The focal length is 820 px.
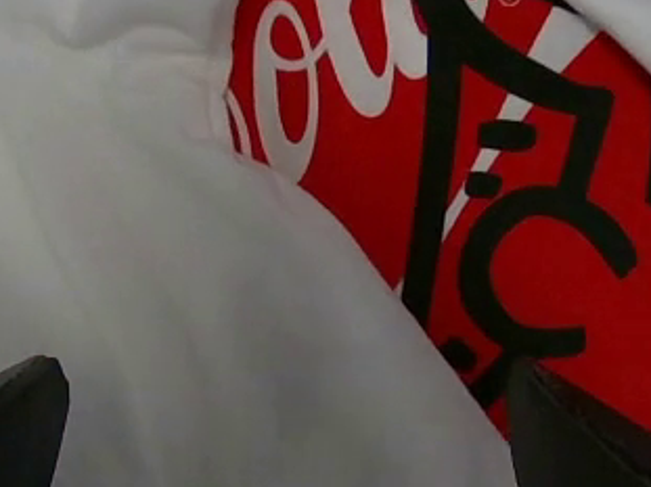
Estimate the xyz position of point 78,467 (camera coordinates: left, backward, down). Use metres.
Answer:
(0.064, -0.208, 0.058)

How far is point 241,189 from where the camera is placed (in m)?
0.19

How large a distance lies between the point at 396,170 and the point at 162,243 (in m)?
0.06

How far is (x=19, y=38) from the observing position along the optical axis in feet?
0.63

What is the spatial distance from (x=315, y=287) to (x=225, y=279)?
0.071 ft

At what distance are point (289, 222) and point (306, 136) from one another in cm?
2.0

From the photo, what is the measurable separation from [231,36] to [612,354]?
0.12 metres

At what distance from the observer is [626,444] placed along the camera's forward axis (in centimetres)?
10.0

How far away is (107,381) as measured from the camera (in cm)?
20.3

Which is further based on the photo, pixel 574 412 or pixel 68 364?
pixel 68 364

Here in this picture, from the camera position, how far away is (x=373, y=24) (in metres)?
0.19

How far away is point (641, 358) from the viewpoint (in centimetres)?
19.2

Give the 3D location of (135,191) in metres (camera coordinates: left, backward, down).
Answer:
(0.045, -0.194, -0.012)

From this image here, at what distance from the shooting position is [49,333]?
203 mm

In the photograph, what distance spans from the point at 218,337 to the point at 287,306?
0.02 metres

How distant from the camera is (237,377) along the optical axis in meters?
0.20

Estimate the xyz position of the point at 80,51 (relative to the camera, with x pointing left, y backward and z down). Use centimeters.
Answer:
(5.7, -19.1, -4.4)

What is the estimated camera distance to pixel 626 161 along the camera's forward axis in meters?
0.19

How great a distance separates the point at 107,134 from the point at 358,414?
9.0 cm

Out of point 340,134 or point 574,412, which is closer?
point 574,412

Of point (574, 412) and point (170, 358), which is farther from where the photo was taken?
point (170, 358)
